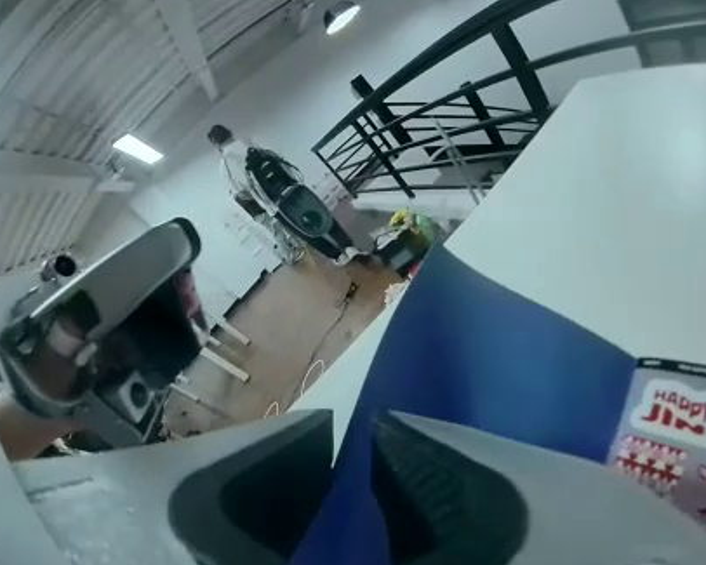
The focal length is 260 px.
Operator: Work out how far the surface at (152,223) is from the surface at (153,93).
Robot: approx. 192.8 centimeters
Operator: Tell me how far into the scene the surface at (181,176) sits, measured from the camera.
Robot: approx. 345.2 centimeters
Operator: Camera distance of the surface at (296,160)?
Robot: approx. 392.1 centimeters
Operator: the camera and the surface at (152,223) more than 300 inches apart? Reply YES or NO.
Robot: NO
